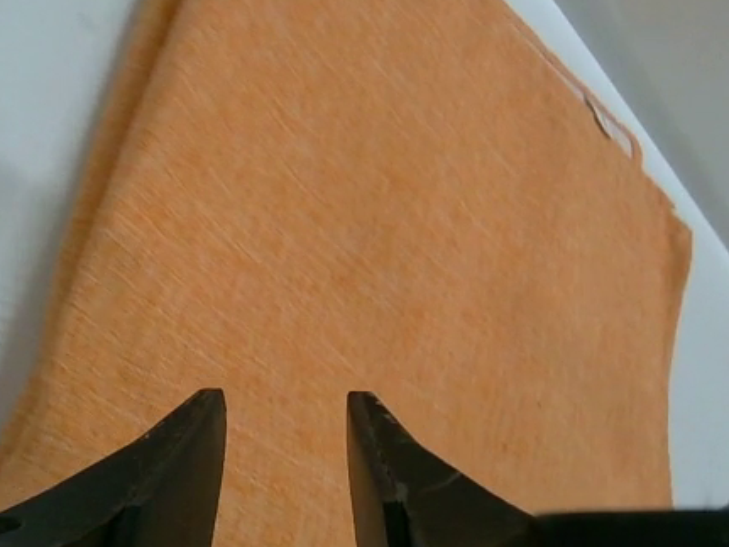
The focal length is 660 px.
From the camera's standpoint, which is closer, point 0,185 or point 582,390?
point 0,185

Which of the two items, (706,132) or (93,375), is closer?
(93,375)

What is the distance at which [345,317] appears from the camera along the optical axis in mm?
296

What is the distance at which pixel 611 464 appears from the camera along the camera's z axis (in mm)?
442

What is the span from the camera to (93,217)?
20.9 cm

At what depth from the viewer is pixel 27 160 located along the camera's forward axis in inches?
8.55

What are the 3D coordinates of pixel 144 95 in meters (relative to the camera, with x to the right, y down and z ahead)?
(-0.076, -0.061, 0.230)

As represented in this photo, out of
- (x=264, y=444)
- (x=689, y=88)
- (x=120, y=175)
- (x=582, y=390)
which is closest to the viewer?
(x=120, y=175)

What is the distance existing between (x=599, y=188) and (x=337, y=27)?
0.255 metres

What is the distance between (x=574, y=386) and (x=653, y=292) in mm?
152

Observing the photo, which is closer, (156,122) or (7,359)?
(7,359)

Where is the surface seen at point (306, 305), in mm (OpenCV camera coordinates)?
(-25, 14, 280)

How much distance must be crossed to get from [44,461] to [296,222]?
0.144m

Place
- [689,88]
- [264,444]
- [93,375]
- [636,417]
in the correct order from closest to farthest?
[93,375] < [264,444] < [636,417] < [689,88]

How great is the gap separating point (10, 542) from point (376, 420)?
7.0 cm

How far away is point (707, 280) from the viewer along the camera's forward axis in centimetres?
68.6

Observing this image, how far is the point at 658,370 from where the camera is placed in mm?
517

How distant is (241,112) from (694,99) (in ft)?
1.640

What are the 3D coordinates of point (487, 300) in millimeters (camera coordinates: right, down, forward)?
(69, 16, 378)

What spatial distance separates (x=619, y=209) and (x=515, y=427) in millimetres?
222

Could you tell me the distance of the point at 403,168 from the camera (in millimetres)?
347

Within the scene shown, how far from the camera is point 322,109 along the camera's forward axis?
30.8 centimetres

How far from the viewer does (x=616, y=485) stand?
44.2cm
